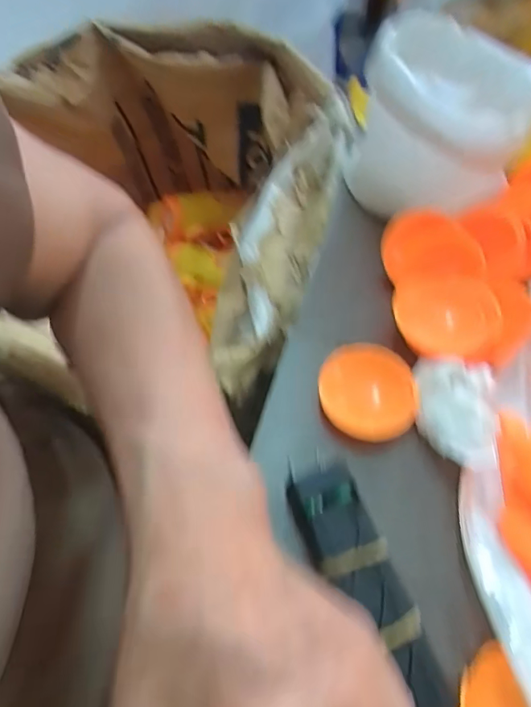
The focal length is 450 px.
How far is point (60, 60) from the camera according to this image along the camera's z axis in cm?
46.8

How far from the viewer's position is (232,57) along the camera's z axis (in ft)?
1.472

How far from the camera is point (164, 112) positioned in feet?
1.701

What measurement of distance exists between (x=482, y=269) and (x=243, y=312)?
0.164m

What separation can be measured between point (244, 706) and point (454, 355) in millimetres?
209

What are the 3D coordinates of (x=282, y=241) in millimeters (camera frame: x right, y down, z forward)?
(13, -84, 337)

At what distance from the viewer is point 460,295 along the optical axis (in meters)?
0.276

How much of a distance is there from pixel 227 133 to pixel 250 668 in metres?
0.551

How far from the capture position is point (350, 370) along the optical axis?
0.263m

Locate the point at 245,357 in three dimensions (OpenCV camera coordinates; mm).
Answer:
(-13, 3, 305)

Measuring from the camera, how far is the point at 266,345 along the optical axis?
0.307 meters

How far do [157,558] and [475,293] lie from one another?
23.2 cm

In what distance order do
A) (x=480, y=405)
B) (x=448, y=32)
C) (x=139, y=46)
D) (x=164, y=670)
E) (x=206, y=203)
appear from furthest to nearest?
1. (x=206, y=203)
2. (x=139, y=46)
3. (x=448, y=32)
4. (x=480, y=405)
5. (x=164, y=670)

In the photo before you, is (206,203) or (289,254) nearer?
(289,254)

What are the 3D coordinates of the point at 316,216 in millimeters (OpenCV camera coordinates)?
(44, -116, 383)

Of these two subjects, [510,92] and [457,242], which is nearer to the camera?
[457,242]

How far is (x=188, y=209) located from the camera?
60.1 cm

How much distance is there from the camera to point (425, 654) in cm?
19.0

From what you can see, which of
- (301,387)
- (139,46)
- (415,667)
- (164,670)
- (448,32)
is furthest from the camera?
(139,46)

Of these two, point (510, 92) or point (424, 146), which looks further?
point (510, 92)

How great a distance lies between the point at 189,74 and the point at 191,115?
0.197 ft

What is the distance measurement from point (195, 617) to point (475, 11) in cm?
56.8

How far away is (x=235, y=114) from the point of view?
1.671 ft
